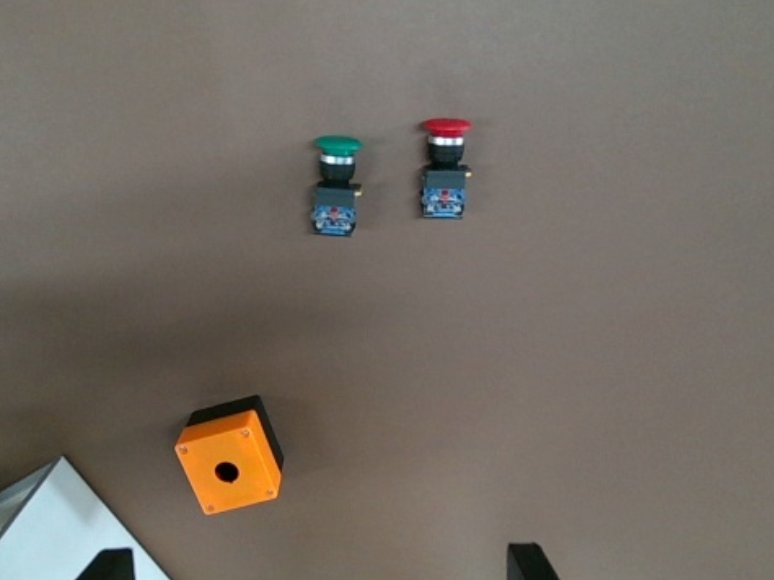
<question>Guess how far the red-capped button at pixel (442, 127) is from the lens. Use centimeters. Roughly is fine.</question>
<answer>50</answer>
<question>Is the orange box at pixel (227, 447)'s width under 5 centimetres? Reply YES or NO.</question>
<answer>NO</answer>
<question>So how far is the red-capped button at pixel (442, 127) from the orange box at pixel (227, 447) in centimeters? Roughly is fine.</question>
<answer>33</answer>
